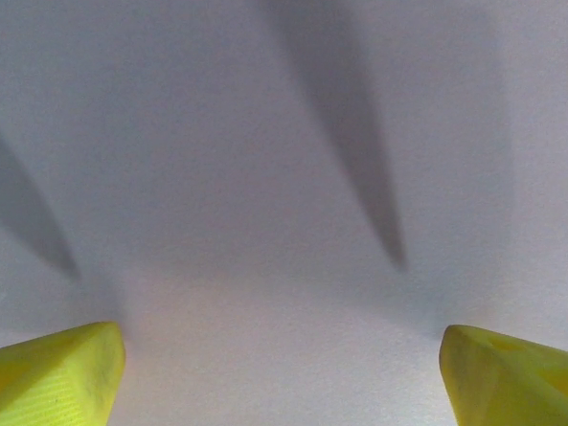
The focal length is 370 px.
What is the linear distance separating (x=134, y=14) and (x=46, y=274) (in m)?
0.068

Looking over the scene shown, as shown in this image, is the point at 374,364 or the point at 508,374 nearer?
the point at 508,374

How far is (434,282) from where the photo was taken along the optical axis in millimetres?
96

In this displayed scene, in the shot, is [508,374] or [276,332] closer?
[508,374]

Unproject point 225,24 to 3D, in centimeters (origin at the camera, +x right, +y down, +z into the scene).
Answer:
(-1.3, -4.1, 7.9)

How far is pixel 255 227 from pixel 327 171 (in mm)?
22

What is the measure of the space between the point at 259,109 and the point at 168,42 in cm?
2.5

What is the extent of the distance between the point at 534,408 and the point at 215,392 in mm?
77

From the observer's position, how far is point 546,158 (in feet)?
0.288

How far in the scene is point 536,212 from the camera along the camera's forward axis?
0.091m

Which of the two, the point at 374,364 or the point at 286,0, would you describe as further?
the point at 374,364

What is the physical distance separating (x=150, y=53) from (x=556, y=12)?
0.088 meters

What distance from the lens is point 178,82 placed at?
83mm

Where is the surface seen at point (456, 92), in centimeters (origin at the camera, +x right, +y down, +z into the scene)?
(3.9, -2.7, 8.4)

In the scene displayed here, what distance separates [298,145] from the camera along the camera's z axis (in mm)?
87

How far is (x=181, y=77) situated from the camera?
0.082 metres

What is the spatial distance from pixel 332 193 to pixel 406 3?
44mm

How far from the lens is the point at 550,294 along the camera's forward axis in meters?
0.098

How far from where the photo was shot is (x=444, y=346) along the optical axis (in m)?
0.093

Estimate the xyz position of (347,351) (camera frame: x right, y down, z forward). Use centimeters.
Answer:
(1.7, 3.8, 10.2)

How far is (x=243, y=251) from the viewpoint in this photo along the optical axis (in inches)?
3.68
